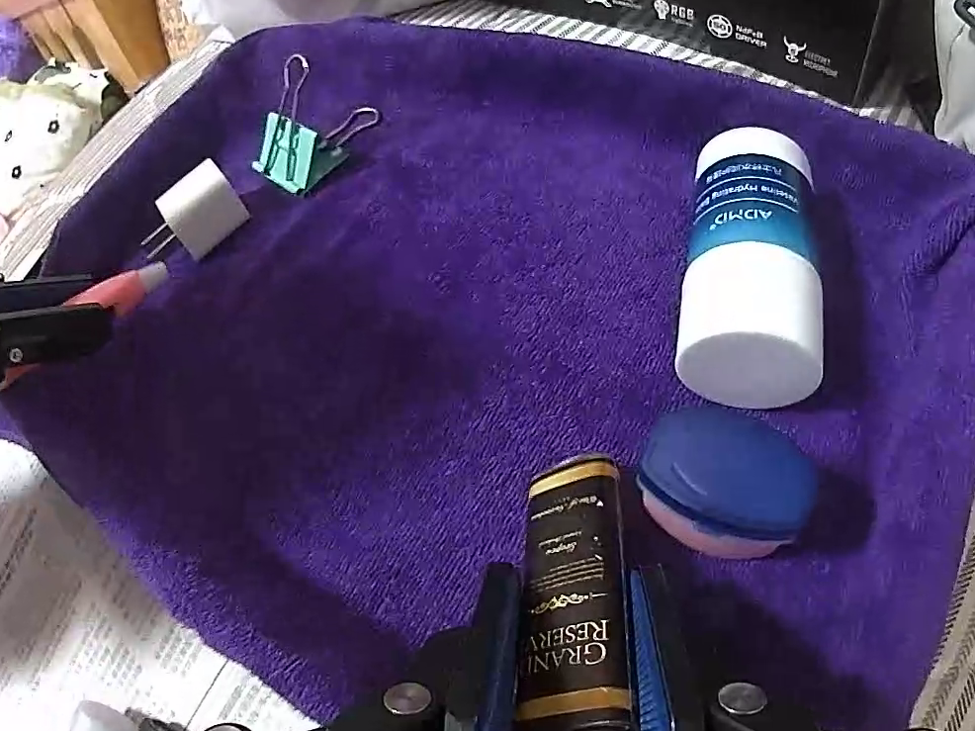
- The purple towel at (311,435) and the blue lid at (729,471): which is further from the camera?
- The purple towel is farther.
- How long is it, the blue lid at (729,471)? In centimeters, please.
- Probably 3.5 cm.
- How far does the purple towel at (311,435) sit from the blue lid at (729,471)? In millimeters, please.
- Looks like 115 mm.
